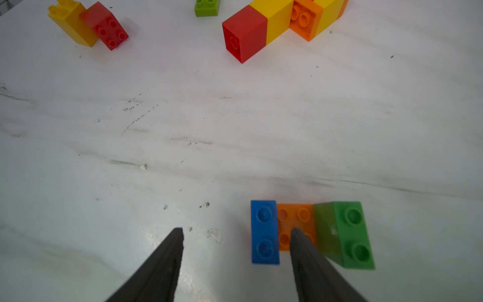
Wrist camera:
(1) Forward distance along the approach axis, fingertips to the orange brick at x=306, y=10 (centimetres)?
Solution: Around 16.6 centimetres to go.
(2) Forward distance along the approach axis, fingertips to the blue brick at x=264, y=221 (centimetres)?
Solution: Around 0.7 centimetres to go.
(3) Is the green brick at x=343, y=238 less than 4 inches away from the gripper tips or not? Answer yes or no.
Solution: Yes.
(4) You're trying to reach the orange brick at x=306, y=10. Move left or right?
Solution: Pretty sure it's right.
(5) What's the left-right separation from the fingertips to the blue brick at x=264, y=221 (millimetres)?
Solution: Something like 16 millimetres right.
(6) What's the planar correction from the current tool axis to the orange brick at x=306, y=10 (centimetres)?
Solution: It's 7.6 centimetres right and 12.8 centimetres up in the gripper's frame.
